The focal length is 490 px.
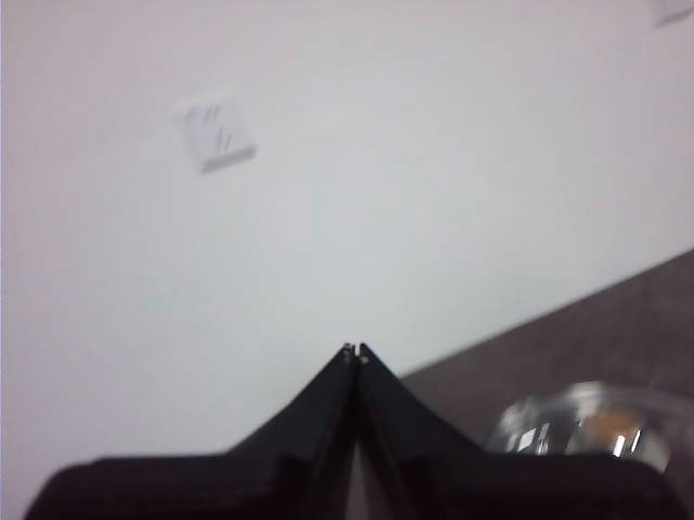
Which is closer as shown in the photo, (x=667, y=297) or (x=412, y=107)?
(x=412, y=107)

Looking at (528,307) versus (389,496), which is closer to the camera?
(389,496)

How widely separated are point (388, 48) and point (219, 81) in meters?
0.272

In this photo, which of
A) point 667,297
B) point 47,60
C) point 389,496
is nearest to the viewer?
point 389,496

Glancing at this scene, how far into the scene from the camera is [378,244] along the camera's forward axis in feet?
2.799

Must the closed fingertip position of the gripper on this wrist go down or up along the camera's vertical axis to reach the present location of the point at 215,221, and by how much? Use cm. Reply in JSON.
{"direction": "up", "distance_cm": 9.1}

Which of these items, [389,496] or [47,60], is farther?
[47,60]

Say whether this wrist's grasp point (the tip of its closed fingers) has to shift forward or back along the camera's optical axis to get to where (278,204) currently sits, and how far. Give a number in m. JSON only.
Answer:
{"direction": "forward", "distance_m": 0.674}

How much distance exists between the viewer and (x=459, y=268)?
902 millimetres

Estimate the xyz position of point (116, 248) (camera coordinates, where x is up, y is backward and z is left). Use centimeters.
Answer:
(1.8, -75.0, 36.1)

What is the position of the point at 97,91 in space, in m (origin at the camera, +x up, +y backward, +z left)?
(0.242, -0.706, 0.368)

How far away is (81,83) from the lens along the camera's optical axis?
69.9 centimetres

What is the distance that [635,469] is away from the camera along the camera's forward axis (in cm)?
5.6

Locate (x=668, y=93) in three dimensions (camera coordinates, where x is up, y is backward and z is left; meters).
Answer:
(0.315, -0.929, -0.590)

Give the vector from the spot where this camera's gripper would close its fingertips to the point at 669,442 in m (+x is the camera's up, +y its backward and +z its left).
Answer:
(-0.138, -0.329, -0.287)

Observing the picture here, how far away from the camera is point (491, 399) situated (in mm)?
761

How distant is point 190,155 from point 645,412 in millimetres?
670

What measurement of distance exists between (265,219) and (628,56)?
71.2cm

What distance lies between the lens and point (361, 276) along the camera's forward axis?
0.857m

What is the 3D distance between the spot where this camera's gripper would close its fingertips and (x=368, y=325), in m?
0.765

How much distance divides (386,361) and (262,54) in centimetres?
55.9

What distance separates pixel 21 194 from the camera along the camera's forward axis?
705 mm

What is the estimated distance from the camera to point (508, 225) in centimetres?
90.9

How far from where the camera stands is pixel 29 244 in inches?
28.27

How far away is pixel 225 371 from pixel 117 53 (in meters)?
0.511

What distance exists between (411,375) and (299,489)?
856 mm

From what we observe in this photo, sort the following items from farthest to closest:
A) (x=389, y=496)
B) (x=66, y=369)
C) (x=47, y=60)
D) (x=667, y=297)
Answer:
(x=667, y=297), (x=66, y=369), (x=47, y=60), (x=389, y=496)
